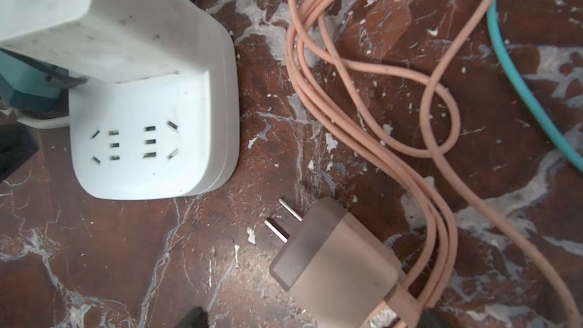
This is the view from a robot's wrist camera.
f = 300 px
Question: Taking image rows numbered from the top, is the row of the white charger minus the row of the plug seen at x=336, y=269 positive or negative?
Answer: Negative.

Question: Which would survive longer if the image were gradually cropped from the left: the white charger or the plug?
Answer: The plug.

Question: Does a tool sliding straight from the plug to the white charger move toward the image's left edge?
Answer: Yes.

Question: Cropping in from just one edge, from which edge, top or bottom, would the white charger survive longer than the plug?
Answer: Bottom.

